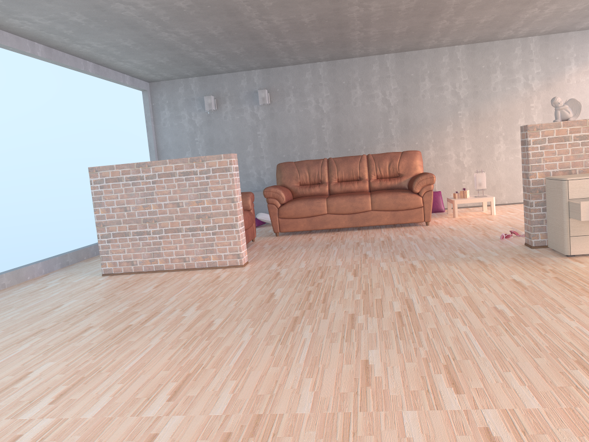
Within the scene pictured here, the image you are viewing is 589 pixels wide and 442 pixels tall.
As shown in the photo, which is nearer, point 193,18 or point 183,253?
point 183,253

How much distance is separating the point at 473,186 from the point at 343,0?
13.2ft

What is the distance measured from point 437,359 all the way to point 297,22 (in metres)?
4.51

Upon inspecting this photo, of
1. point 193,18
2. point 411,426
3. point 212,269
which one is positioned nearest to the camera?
point 411,426

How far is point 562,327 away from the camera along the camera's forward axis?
2463 mm

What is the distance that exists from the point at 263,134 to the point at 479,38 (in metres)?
3.52

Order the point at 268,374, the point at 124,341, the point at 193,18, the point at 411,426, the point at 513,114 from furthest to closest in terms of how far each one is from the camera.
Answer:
the point at 513,114 → the point at 193,18 → the point at 124,341 → the point at 268,374 → the point at 411,426

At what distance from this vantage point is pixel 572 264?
371 cm

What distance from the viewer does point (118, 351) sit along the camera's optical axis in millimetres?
2713

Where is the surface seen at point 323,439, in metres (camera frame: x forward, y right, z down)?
(1.66, 0.09, 0.71)

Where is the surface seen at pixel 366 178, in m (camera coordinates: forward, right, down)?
(7.08, 0.99, -0.59)

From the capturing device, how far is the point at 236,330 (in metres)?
2.88

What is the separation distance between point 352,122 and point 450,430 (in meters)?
6.79

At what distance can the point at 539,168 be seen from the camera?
431cm

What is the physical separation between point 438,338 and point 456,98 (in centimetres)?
612

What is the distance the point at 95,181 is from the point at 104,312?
176 centimetres

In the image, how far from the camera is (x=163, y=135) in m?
8.49

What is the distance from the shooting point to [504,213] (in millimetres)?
6854

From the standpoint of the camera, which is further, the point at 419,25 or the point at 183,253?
the point at 419,25

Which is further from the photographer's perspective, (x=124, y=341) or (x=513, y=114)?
(x=513, y=114)

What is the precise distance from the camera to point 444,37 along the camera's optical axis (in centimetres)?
706

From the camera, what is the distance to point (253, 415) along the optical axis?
6.13ft

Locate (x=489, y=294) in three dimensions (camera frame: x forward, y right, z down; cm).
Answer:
(314, 120, 45)
